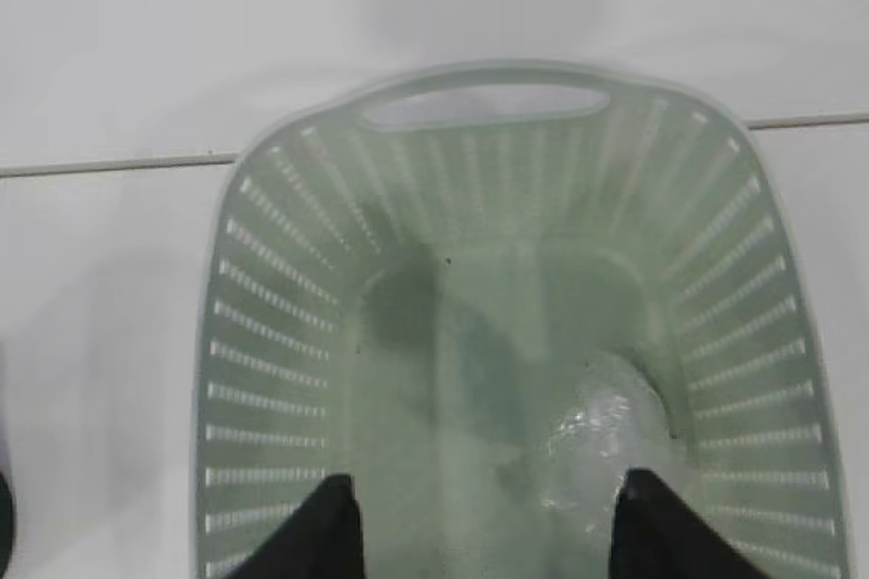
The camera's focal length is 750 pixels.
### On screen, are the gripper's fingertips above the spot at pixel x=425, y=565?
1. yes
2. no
1

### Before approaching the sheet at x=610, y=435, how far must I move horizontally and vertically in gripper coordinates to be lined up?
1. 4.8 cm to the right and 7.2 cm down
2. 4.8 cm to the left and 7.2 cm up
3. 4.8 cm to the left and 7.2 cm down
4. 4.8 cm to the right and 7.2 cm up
1

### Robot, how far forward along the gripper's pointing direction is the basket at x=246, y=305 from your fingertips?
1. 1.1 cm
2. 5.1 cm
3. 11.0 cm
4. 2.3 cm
3

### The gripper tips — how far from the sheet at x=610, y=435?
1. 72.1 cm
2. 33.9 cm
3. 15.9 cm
3

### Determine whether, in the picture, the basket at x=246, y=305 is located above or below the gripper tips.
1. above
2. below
1

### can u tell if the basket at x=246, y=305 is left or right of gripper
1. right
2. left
2

